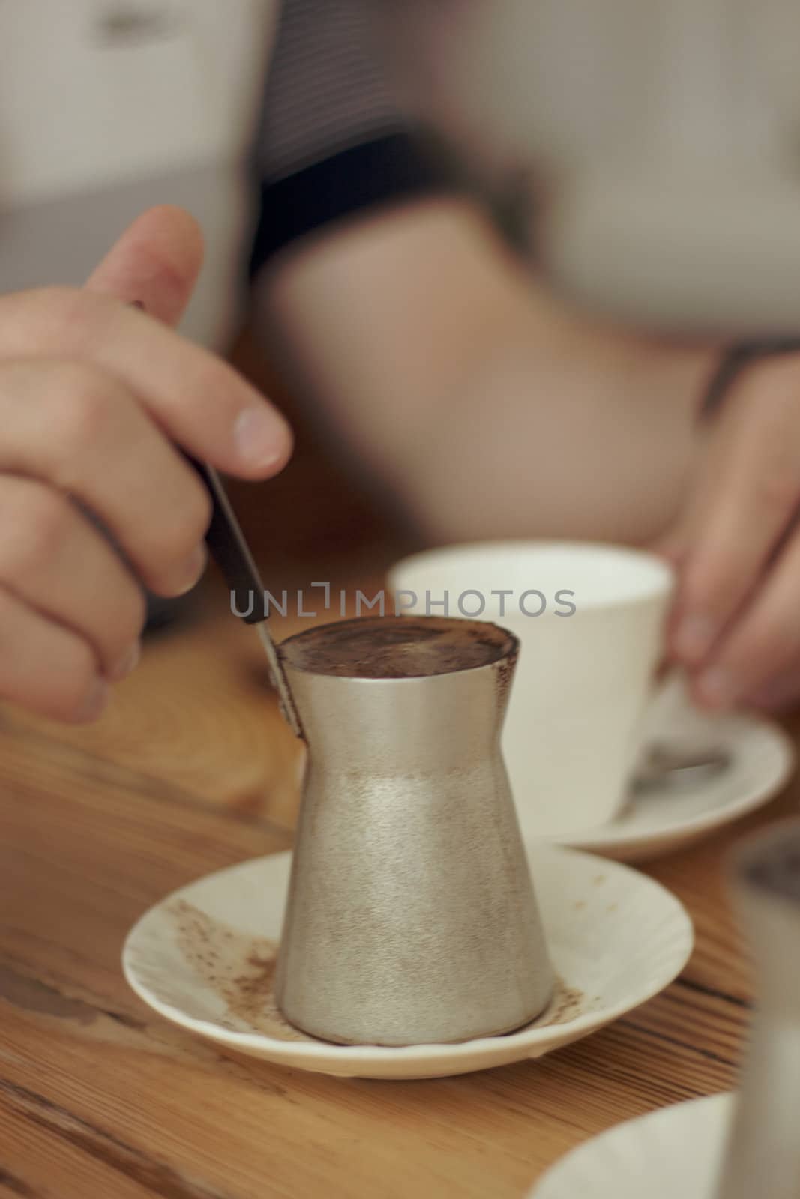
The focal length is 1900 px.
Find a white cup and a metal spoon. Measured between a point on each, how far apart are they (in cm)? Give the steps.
White cup: at (559, 661), depth ≈ 55.6 cm
Metal spoon: at (678, 767), depth ≈ 60.5 cm
Gap across the image ≈ 5.5 cm
Depth gap = 60.5 - 55.6 = 4.9 cm
Total distance = sqrt(gap across the image^2 + depth gap^2) = sqrt(5.5^2 + 4.9^2) = 7.4 cm
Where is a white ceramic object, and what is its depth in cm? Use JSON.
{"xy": [247, 917], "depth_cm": 48.4}
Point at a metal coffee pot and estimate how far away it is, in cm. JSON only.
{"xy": [405, 839], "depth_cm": 42.8}
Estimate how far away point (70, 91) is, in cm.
88.3
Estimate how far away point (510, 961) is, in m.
0.431
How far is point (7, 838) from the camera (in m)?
0.560
